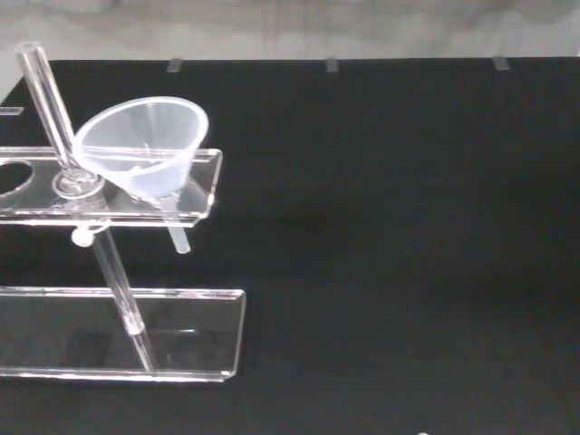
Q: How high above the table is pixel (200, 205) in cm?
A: 18.4 centimeters
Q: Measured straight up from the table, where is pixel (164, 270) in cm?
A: 0.0 centimeters
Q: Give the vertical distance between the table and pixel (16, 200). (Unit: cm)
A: 18.4 centimeters
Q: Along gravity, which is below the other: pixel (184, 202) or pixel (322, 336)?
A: pixel (322, 336)
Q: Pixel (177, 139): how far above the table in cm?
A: 19.8 centimeters
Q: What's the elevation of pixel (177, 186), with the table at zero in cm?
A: 19.0 centimeters
